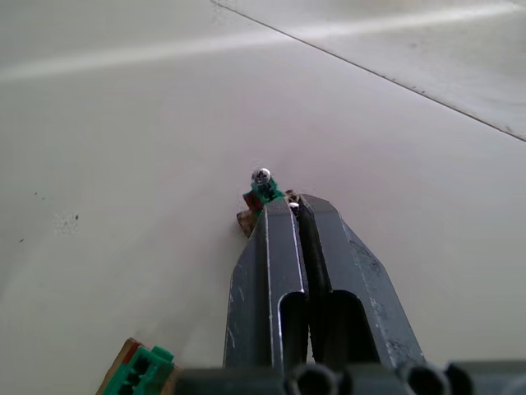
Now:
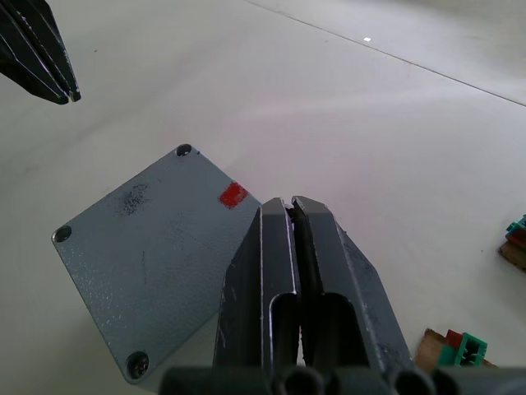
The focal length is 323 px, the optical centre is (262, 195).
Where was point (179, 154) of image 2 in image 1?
moved
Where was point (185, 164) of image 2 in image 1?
moved
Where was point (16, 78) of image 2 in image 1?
out of view
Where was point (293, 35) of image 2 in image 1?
out of view
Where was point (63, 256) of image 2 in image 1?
out of view
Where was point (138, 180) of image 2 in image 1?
moved
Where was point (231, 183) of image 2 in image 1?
moved
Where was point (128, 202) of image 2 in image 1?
moved
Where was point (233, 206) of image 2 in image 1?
moved
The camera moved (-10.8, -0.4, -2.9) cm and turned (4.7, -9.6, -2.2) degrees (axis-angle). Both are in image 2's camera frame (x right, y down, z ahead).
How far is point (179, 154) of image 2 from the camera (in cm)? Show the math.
Match in image 1: it moved, so can't triangulate
Depth by eye ≈ 14.7 cm
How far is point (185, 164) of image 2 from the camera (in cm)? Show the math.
Match in image 1: it moved, so can't triangulate
Depth by eye ≈ 14.1 cm
